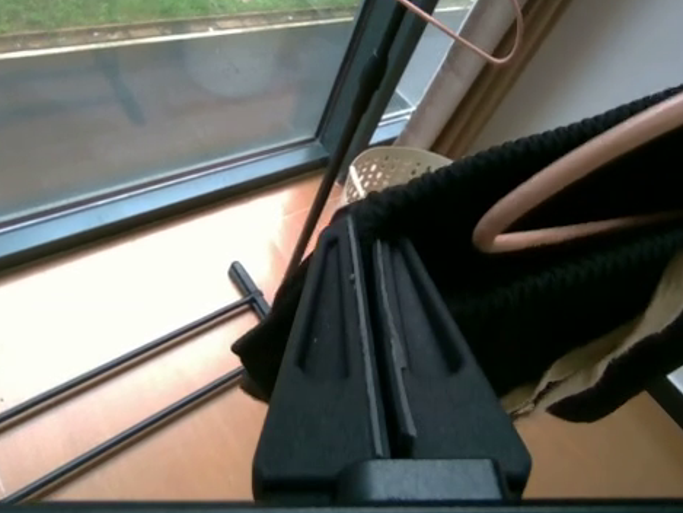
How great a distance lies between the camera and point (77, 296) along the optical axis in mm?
1153

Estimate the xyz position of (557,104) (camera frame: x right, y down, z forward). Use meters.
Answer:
(0.668, -0.471, 1.481)

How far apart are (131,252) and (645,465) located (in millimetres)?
1629

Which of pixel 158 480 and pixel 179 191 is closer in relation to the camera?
pixel 158 480

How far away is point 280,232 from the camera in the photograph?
4.932ft

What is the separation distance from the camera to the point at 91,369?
1.062 m

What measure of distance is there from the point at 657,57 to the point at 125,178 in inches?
56.68

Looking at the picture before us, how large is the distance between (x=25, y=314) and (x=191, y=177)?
0.585 metres

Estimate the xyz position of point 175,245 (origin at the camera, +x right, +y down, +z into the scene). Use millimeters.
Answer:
(-473, -31, 1344)

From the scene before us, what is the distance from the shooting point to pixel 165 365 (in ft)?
3.708

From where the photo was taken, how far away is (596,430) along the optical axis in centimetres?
144.8

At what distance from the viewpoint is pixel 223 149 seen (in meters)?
1.442

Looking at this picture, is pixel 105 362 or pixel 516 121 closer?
pixel 105 362

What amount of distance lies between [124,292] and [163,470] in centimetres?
45.4

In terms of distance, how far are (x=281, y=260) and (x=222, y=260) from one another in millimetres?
179

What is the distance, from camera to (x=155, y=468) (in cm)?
99.6

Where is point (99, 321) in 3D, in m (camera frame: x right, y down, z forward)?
(-0.588, 0.158, 1.136)

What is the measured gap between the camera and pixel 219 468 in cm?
104.1

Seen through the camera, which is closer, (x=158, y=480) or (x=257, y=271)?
(x=158, y=480)

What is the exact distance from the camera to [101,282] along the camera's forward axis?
1198 mm

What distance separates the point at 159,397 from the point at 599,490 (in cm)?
121.9
